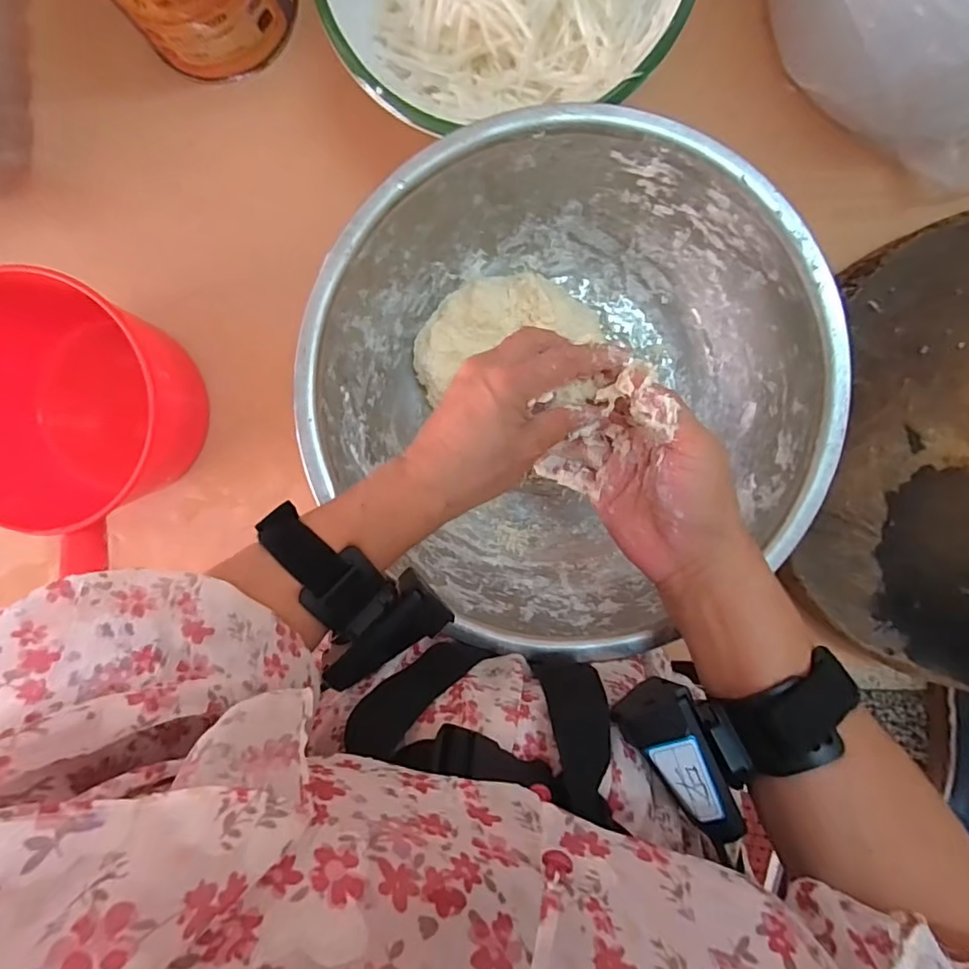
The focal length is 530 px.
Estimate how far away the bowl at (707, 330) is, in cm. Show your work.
Edges: (292, 382), (850, 382)
Physical size ≈ 40.8 cm
Size in the image = 850 - 292 = 558 px
Distance from the camera = focal length × physical size / size in the image = 530 × 40.8 / 558 = 38.8 cm
